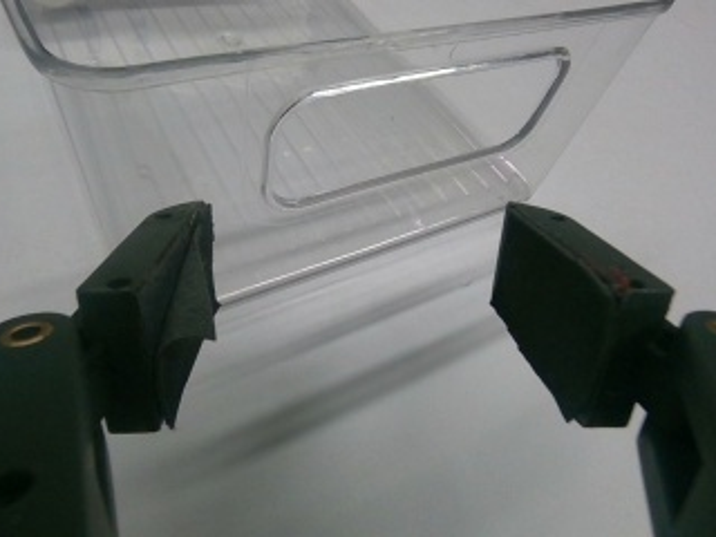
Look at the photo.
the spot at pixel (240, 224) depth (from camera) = 15.6 cm.
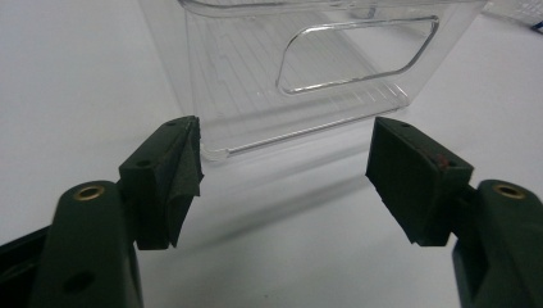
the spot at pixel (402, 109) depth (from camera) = 19.5 cm.
